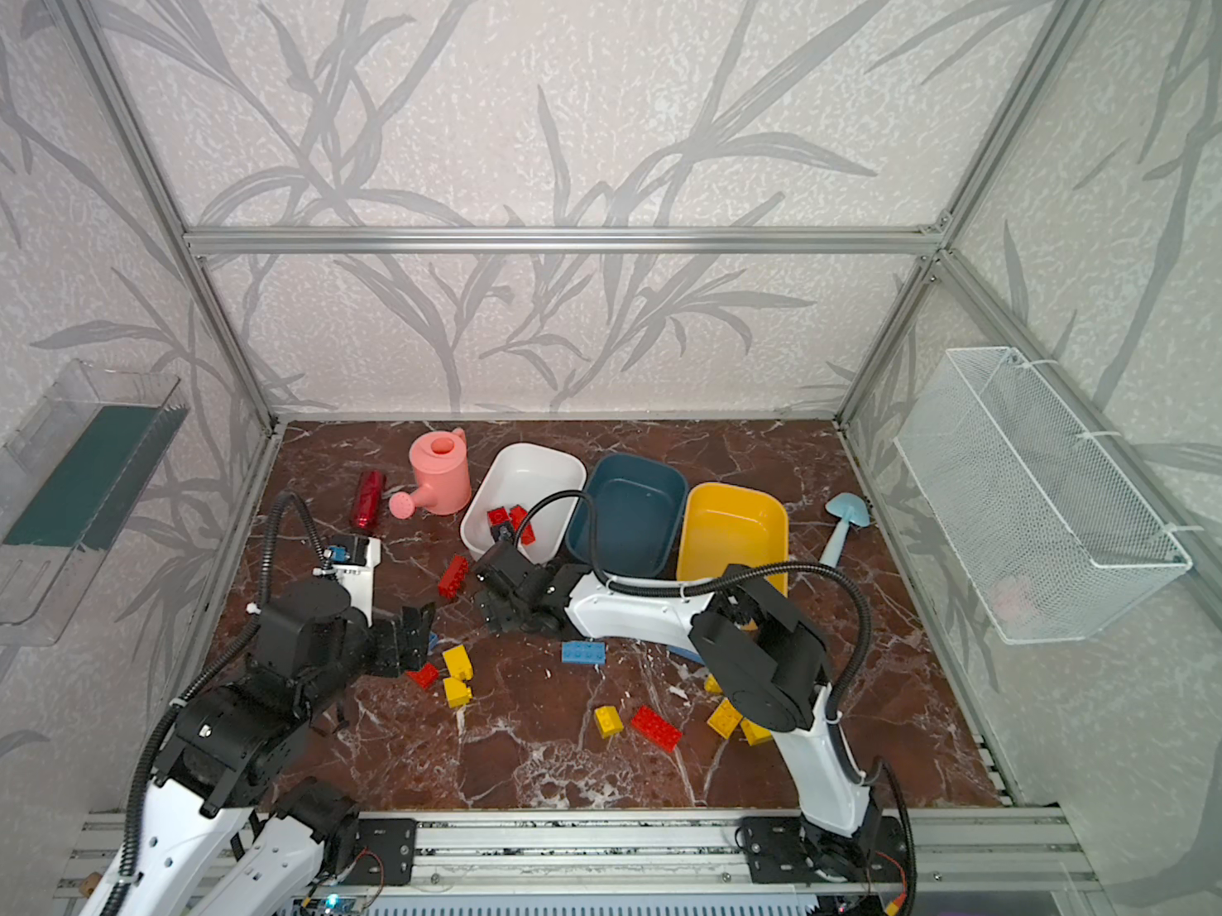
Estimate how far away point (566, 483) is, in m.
1.09
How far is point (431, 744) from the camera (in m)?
0.83
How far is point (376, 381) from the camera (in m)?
1.20
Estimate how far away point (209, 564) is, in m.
1.07
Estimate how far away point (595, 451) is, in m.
1.18
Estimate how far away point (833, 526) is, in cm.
104.6
